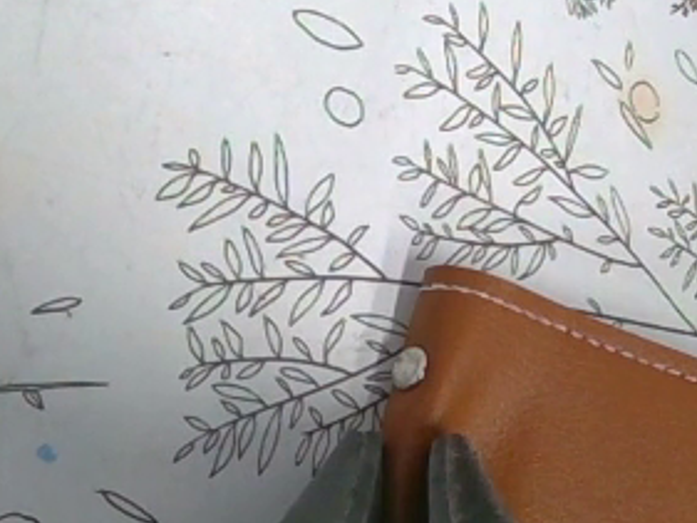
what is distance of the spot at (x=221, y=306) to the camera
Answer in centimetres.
14.4
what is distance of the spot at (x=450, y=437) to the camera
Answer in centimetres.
14.0
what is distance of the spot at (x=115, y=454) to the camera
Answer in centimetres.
13.4
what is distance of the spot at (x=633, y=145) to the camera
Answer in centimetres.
18.5
